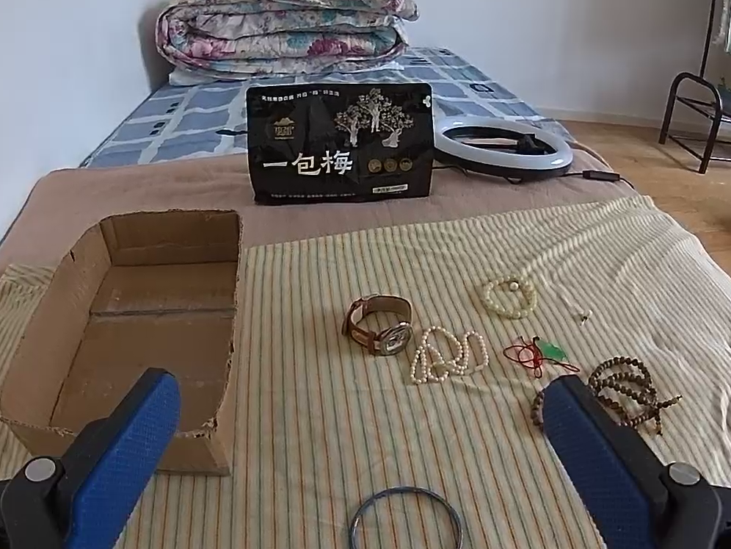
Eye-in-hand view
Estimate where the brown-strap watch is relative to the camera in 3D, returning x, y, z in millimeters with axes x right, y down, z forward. (20, 78, 366)
